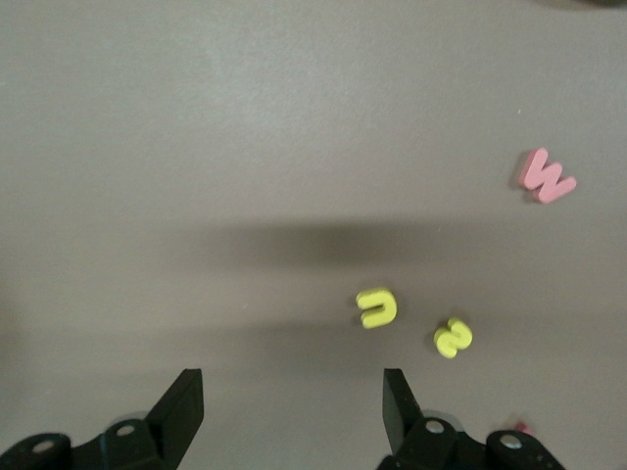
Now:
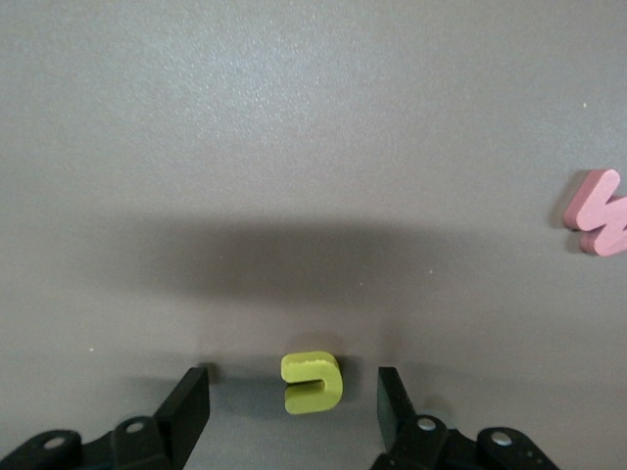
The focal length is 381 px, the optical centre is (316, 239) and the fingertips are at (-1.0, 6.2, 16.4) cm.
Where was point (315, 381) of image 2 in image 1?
[379, 305]
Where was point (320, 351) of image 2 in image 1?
[380, 287]
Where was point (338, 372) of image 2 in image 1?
[393, 299]
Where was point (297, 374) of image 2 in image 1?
[367, 303]
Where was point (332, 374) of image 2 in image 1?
[389, 300]
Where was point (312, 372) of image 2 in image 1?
[376, 300]
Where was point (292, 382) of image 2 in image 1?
[365, 308]
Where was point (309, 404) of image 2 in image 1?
[377, 321]
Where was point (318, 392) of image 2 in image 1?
[382, 312]
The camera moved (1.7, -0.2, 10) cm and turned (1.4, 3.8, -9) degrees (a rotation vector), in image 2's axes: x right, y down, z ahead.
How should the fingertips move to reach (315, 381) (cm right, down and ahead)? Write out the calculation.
Match in image 1: (379, 305)
Lens distortion: small
Corrected for the turn = (379, 305) rotated by (-1.4, -3.8, 9) degrees = (342, 321)
Disparity in y = 321 - 381 = -60 px
Pixels from centre = 321 - 239 = 82 px
Depth = (focal length * move down - pixels from centre * move ahead) / disparity = (381 * (-0.2) - 82 * 10) / (-60) = (-76.2 - 820) / (-60) = -896.2 / (-60) = 14.9 cm
Right of the camera = (x - centre x) * depth / focal length = (315 - 316) * 14.9 / 381 = 0.0 cm
Down from the camera = (y - centre y) * depth / focal length = (381 - 239) * 14.9 / 381 = 5.6 cm
From the fingertips = (right, down, depth) - fingertips = (0.0, 5.6, 14.9) - (-1.0, 6.2, 16.4) = (1.0, -0.6, -1.5) cm
Is that point where the fingertips would close? yes
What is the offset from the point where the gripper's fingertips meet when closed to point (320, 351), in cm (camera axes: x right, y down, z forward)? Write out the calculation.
Match in image 1: (380, 287)
Lens distortion: small
Corrected for the turn = (380, 287) rotated by (-1.4, -3.8, 9) degrees = (346, 303)
Disparity in y = 303 - 351 = -48 px
Pixels from centre = 303 - 239 = 64 px
Depth = (focal length * move down - pixels from centre * move ahead) / disparity = (381 * (-0.2) - 64 * 10) / (-48) = (-76.2 - 640) / (-48) = -716.2 / (-48) = 14.9 cm
Right of the camera = (x - centre x) * depth / focal length = (320 - 316) * 14.9 / 381 = 0.2 cm
Down from the camera = (y - centre y) * depth / focal length = (351 - 239) * 14.9 / 381 = 4.4 cm
From the fingertips = (right, down, depth) - fingertips = (0.2, 4.4, 14.9) - (-1.0, 6.2, 16.4) = (1.2, -1.8, -1.5) cm
Is that point where the fingertips would close? no
